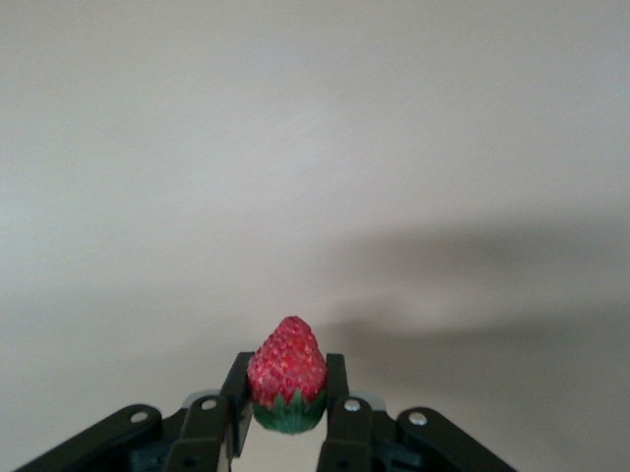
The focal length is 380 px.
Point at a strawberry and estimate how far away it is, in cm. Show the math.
Pixel: (287, 366)
Opposite edges: (286, 318), (286, 433)
Size in the image = 433 - 318 = 115 px
Physical size: about 4.1 cm
Depth = focal length * physical size / size in the image = 380 * 4.1 / 115 = 13.5 cm
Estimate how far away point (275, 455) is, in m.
0.234
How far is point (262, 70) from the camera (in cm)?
21.0
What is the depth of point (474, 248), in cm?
20.1
